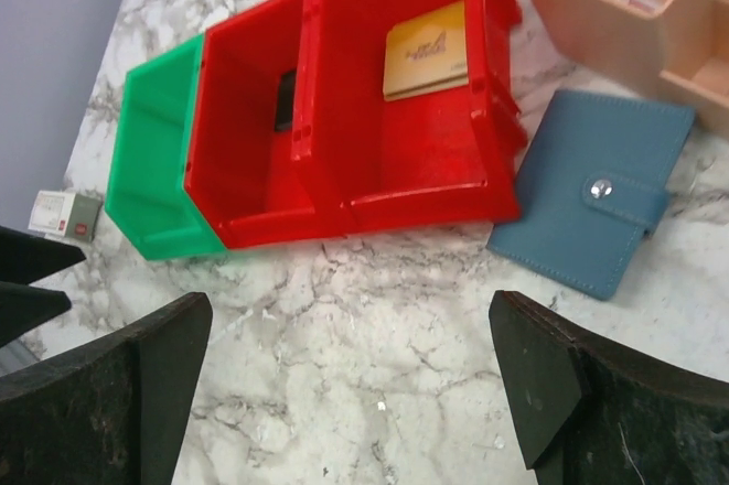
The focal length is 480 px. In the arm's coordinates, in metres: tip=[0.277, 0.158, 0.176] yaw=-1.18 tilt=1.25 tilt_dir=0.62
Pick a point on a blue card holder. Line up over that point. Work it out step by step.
Blue card holder: at (608, 141)
Where the gripper would land: (519, 340)
Gap right in the image ≈ 0.066 m
Gap up in the image ≈ 0.098 m
Image right, in the arm's axes = (cos(yaw), sin(yaw)) = (cos(-1.18), sin(-1.18)) = (0.381, -0.925)
Image up, in the arm's axes = (-sin(yaw), cos(yaw)) = (0.925, 0.381)
Move = gap right · image right + gap up · image up = 0.066 · (0.381, -0.925) + 0.098 · (0.925, 0.381) = (0.116, -0.024) m
Goal = tip + move = (0.277, 0.158) + (0.116, -0.024) = (0.393, 0.134) m
Length of the move = √(0.116² + (-0.024)²) = 0.118 m
Lined up to begin with (within 0.02 m)? 0.118 ≥ 0.02, so no
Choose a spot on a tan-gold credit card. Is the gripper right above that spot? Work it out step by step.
Tan-gold credit card: at (426, 42)
Where the gripper would land: (519, 340)
Gap right in the image ≈ -0.038 m
Gap up in the image ≈ 0.213 m
Image right, in the arm's axes = (cos(yaw), sin(yaw)) = (cos(-1.18), sin(-1.18)) = (0.381, -0.925)
Image up, in the arm's axes = (-sin(yaw), cos(yaw)) = (0.925, 0.381)
Move = gap right · image right + gap up · image up = -0.038 · (0.381, -0.925) + 0.213 · (0.925, 0.381) = (0.183, 0.116) m
Goal = tip + move = (0.277, 0.158) + (0.183, 0.116) = (0.460, 0.274) m
Length of the move = √(0.183² + 0.116²) = 0.217 m
Lined up (within 0.02 m)? 0.217 ≥ 0.02, so no
